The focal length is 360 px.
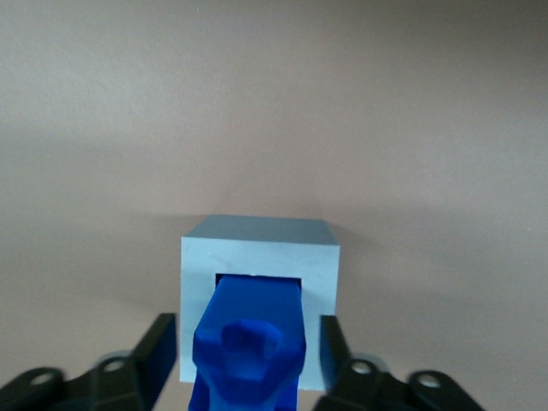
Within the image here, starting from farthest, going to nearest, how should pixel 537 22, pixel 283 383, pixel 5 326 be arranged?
pixel 5 326 > pixel 537 22 > pixel 283 383

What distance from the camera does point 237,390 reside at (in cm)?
12.9

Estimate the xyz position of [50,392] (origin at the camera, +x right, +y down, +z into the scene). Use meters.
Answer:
(-0.060, 0.050, 0.095)

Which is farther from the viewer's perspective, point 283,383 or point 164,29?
point 164,29

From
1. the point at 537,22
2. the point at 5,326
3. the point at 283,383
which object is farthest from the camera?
the point at 5,326

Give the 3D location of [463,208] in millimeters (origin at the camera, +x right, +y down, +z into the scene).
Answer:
(150, 2, 278)

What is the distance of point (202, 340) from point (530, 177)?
10.84 inches

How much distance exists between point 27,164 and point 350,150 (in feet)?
0.831

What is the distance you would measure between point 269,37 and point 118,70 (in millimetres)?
117

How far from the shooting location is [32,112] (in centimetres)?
27.1

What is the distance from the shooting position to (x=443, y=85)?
0.266 meters

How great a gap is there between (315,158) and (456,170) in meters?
0.110

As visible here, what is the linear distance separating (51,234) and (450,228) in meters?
0.319

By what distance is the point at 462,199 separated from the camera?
0.908ft

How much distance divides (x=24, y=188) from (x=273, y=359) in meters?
0.251

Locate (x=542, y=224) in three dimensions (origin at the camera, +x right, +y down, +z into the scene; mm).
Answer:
(214, 15, 279)

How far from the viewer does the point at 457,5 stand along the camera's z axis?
0.847 feet

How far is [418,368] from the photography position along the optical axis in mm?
295

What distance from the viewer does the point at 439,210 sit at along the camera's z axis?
278 mm

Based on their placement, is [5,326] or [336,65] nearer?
[336,65]

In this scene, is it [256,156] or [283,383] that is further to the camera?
[256,156]

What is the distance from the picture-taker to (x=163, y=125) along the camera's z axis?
10.68 inches

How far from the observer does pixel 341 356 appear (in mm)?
112
